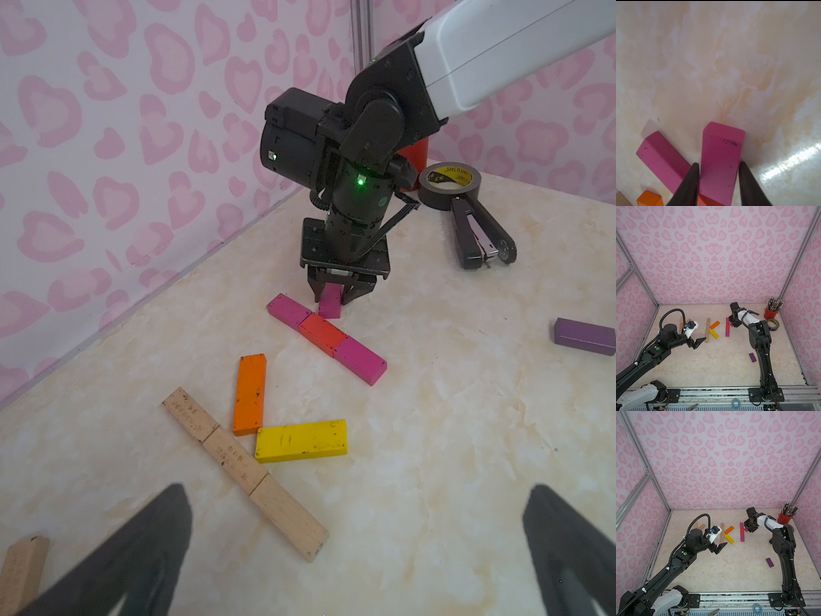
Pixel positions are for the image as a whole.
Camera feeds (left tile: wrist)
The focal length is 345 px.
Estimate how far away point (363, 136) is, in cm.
24.6
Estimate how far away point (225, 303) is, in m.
0.497
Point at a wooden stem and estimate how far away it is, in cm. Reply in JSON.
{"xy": [242, 470], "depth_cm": 33.0}
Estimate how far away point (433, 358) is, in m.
0.407
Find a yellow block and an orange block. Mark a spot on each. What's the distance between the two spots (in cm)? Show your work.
Yellow block: at (299, 440), depth ~ 34.4 cm
Orange block: at (249, 395), depth ~ 38.3 cm
Offset in the image plane ~ 7.0 cm
Depth offset = 38.3 - 34.4 = 3.9 cm
Straight-line distance = sqrt(offset in the image plane**2 + depth offset**2) = sqrt(7.0**2 + 3.9**2) = 8.0 cm
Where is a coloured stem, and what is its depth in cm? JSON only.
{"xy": [322, 334], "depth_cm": 42.8}
